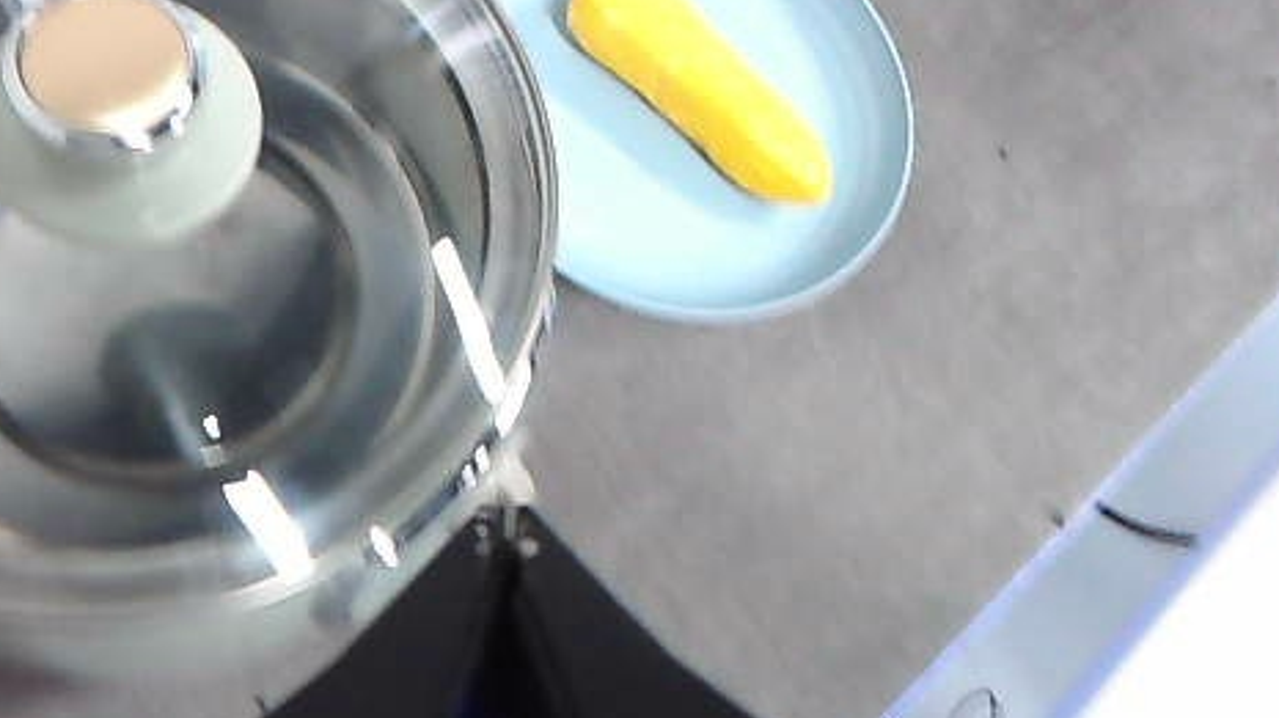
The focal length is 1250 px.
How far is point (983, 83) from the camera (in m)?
0.573
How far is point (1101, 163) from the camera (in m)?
0.569
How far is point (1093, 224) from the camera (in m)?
0.557
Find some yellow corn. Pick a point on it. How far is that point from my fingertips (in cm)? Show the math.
Where the fingertips would meet: at (503, 548), depth ≈ 13.3 cm
Yellow corn: at (633, 20), depth ≈ 50.9 cm
Forward = object depth - fingertip depth = 50.9 - 13.3 = 37.6 cm
Right of the fingertips ≈ 5.3 cm
Down from the fingertips ≈ -14.0 cm
Straight-line distance = sqrt(forward^2 + right^2 + down^2) = sqrt(37.6^2 + 5.3^2 + (-14.0)^2) = 40.5 cm
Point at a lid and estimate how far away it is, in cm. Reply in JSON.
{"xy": [94, 158], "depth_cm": 29.8}
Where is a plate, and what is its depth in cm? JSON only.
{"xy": [658, 232], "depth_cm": 51.6}
